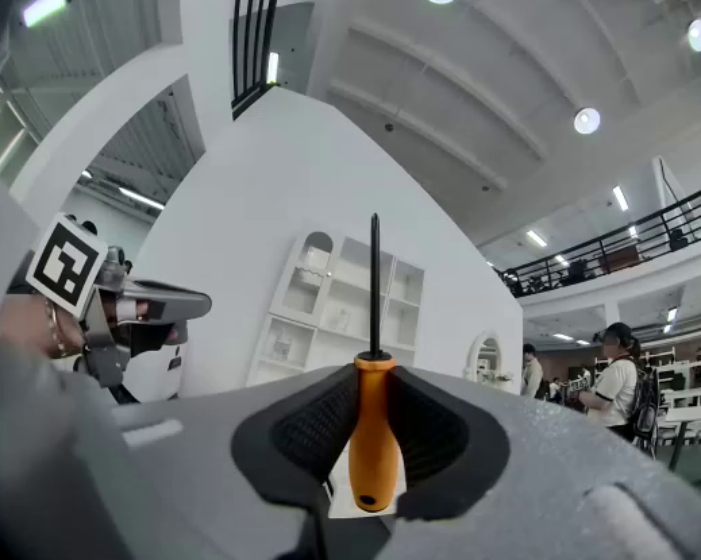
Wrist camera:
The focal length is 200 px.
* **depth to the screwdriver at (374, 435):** 0.10 meters
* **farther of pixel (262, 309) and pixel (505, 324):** Pixel (505, 324)
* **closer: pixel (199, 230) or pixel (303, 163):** Pixel (199, 230)
